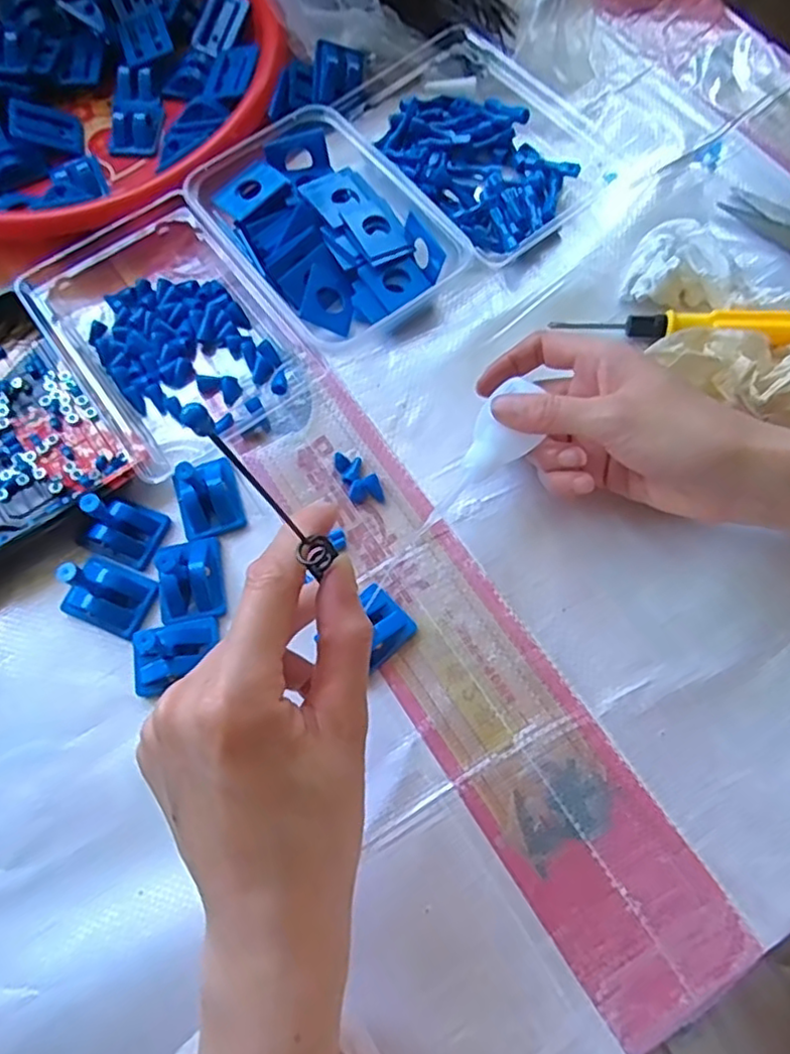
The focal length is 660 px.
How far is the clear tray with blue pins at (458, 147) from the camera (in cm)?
44.0
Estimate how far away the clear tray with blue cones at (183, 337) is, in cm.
40.0
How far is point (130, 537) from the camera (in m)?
0.337
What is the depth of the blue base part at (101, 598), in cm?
34.1
